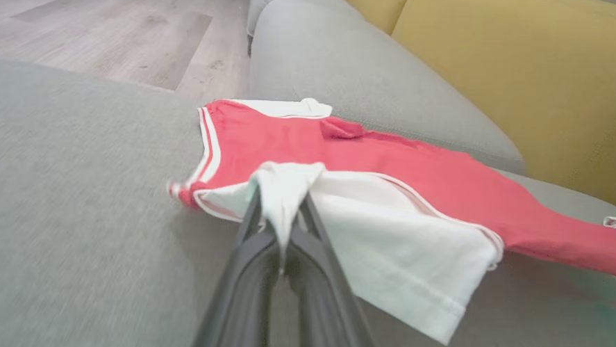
1. Point <121, 9>: how much farther than point <14, 30>? A rough figure will do.
553 mm.
2. How far apart are point <60, 284> and point <129, 204> in real space, point to point? A rough figure will do.
67 mm.
3. How far off is point <121, 9> from point <14, 30>? A rough figure will do.
660 mm.
4. Find the depth of point <129, 204>. A rough figure will do.
225 mm.
5. Along the viewing direction, how far away is point <10, 76>? A rough figure will do.
314 mm.
